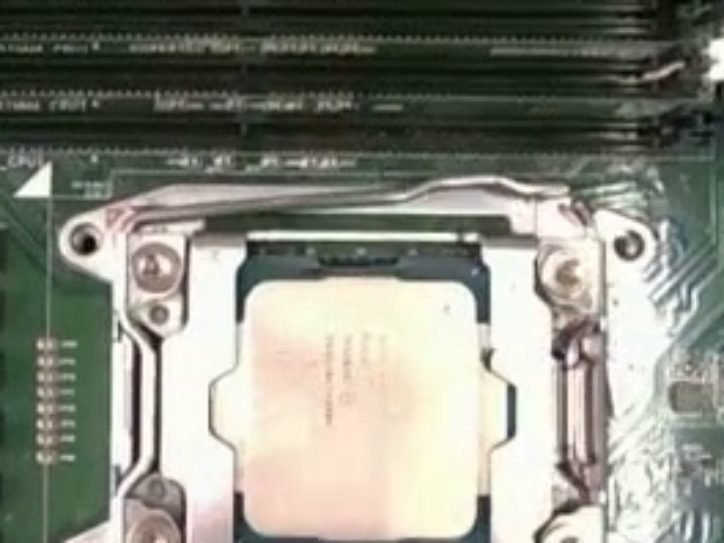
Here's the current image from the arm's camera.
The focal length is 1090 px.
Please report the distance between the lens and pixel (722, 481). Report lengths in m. 0.199
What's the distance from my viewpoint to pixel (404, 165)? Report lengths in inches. 7.6
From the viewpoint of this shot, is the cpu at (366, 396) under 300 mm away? Yes
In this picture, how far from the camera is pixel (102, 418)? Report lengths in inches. 7.2
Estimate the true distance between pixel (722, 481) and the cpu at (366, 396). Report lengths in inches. 2.6
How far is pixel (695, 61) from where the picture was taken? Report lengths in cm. 18.8
